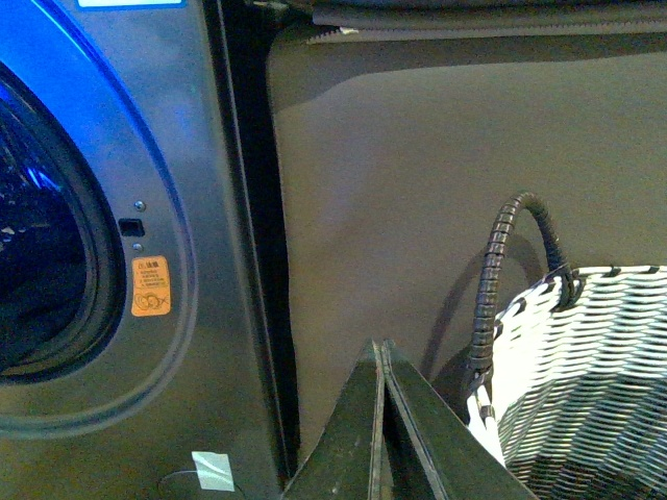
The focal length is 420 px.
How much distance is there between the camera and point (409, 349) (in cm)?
39.3

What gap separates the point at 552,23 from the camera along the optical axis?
0.255 metres

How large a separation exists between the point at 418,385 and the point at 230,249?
0.889ft

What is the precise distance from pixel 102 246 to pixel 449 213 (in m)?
0.282

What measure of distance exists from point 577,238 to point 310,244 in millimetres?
211

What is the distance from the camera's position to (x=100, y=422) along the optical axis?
45.1 cm

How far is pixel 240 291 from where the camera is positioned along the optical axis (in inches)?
13.83

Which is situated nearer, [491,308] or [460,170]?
[491,308]

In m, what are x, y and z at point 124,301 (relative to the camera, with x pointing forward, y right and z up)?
(0.370, -0.188, -0.042)

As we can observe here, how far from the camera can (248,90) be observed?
0.966ft

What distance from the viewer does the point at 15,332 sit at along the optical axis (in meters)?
0.411

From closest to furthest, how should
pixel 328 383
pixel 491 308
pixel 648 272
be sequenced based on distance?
pixel 491 308 → pixel 648 272 → pixel 328 383

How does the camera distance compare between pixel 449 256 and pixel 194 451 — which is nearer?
pixel 449 256

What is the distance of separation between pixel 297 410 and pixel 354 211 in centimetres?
27.6

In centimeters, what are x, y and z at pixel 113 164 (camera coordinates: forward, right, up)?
(29.9, -16.0, 6.6)

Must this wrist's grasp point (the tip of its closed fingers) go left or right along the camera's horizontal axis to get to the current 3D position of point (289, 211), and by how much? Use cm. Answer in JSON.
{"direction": "left", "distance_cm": 4.3}

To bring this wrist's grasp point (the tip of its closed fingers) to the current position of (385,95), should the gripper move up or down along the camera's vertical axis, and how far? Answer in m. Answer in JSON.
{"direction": "up", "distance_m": 0.130}

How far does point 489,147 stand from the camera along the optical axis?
0.952ft

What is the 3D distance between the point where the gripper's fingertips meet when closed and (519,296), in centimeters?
22.8

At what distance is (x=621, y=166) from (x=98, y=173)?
379mm

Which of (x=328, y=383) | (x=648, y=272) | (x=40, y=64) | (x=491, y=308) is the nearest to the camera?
(x=491, y=308)

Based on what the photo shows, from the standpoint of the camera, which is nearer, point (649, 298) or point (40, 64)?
point (40, 64)

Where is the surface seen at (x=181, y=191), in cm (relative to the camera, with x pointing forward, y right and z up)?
(30.6, -11.2, 4.7)

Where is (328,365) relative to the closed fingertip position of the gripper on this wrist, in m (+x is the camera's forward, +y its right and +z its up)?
(0.314, -0.013, -0.088)

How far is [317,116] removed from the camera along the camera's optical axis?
0.289 meters

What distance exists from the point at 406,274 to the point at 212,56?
217 millimetres

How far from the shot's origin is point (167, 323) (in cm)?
37.5
